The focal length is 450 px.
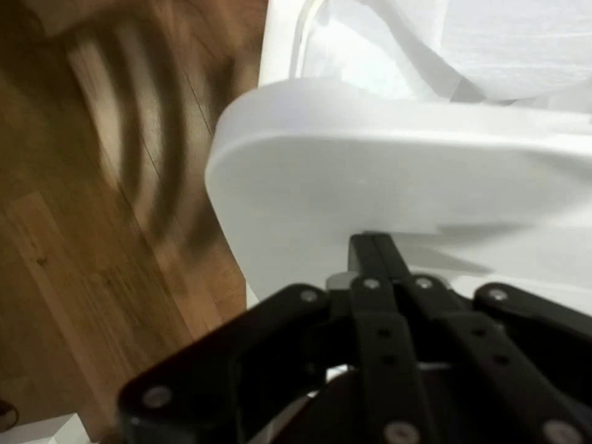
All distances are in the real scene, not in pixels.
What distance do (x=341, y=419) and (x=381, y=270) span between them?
0.063 metres

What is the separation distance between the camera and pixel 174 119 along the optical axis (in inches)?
38.00

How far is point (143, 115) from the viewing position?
0.974 m

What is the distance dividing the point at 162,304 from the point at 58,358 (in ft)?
1.212

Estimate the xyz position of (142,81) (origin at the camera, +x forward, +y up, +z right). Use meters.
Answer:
(0.954, 0.298, -0.325)

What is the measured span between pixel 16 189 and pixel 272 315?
46.66 inches

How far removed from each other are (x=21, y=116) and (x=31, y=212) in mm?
227

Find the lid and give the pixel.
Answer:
[314, 185]

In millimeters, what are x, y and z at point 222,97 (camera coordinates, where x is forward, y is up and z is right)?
(932, 258, -151)

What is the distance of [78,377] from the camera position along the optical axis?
3.989 ft

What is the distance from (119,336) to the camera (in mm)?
1153

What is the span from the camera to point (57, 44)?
3.176ft

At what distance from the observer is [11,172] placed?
107.4 cm

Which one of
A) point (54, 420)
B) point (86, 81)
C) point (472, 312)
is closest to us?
point (472, 312)

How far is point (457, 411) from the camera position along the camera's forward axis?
0.275ft

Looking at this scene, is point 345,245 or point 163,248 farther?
point 163,248

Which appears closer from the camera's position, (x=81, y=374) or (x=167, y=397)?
(x=167, y=397)

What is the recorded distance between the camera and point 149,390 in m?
0.087
